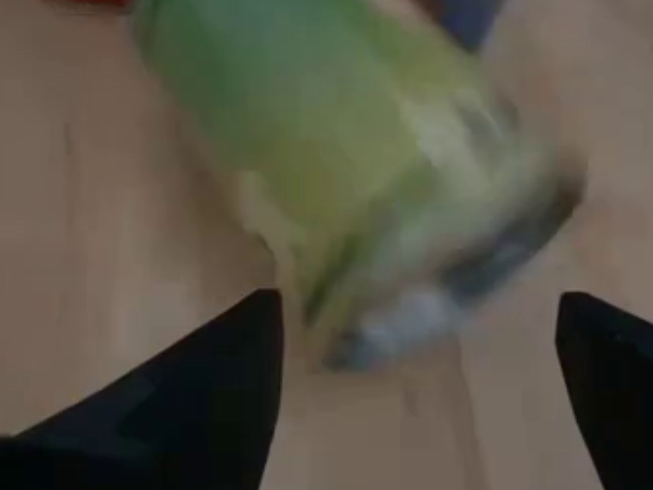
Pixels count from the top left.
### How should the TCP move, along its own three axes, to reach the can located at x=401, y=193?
Left 0.005 m; up 0.018 m; forward 0.018 m

